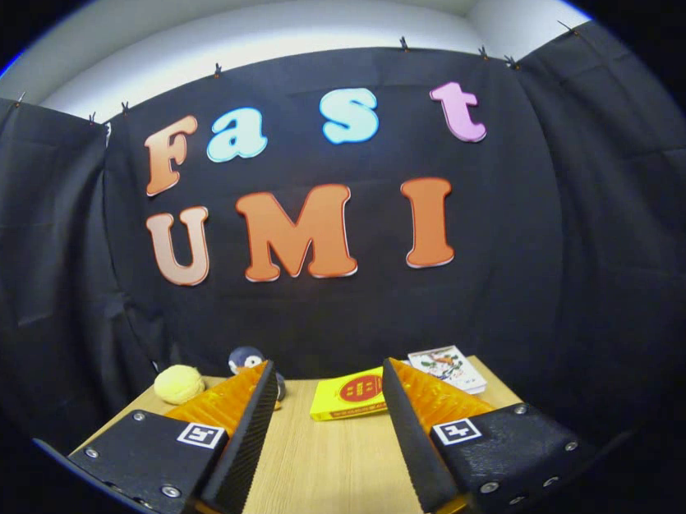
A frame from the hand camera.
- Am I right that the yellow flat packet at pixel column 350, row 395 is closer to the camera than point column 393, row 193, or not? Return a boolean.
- true
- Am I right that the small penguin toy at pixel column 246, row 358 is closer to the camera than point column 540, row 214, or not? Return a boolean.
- true
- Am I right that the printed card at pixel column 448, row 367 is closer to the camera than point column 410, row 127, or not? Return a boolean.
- true
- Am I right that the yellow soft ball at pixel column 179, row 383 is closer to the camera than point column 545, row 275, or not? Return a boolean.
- true
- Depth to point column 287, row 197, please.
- Looks like 82.2 cm.
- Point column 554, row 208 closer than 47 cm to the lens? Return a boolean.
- false
